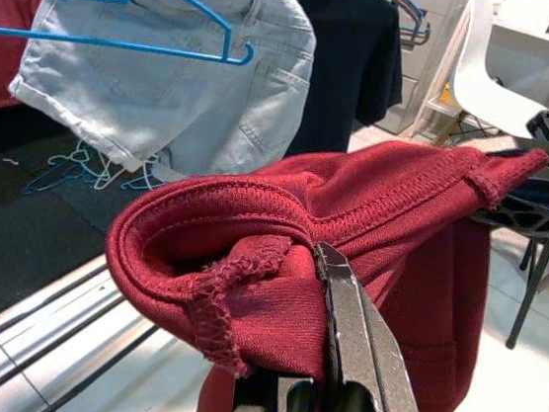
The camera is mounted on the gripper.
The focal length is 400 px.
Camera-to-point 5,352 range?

Around 35.7 in.

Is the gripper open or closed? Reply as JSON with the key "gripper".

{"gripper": "closed"}

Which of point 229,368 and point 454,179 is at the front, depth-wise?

Point 229,368.

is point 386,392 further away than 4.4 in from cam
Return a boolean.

False

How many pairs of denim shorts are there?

One pair

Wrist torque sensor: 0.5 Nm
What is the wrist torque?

0.5 Nm

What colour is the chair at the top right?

The chair is white.

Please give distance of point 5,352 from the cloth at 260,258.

Around 42.2 in.

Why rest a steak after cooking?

Resting helps the meat keep its juices when it is cut.

